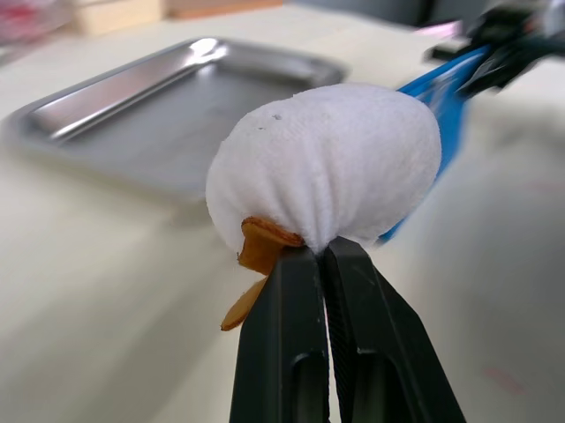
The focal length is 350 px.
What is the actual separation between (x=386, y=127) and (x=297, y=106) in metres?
0.026

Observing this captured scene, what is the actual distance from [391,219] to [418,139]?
26mm

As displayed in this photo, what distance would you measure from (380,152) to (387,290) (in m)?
0.041

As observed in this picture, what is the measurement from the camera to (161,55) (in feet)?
1.267

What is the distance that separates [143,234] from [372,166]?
151 millimetres

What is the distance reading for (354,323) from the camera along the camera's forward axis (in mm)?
63

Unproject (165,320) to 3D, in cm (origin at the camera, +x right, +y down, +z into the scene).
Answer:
(-5.6, 5.1, 16.3)

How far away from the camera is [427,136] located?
0.106 metres

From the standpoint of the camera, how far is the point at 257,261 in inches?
3.52

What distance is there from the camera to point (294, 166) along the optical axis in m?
0.084

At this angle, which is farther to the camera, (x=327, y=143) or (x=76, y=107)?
(x=76, y=107)

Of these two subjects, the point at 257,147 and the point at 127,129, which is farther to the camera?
the point at 127,129

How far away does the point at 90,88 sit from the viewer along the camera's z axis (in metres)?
0.311

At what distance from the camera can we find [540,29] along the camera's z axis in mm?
266

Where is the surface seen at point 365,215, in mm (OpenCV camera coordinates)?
(23, 1, 98)

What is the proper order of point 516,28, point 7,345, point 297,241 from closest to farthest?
point 297,241
point 7,345
point 516,28

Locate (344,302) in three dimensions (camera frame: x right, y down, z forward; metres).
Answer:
(0.012, 0.017, 0.067)

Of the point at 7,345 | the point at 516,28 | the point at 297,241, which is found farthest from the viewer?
the point at 516,28

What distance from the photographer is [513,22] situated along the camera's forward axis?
27.2 cm

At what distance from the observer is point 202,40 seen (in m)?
0.438

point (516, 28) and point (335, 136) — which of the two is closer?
point (335, 136)

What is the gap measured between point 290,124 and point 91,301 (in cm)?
14.0
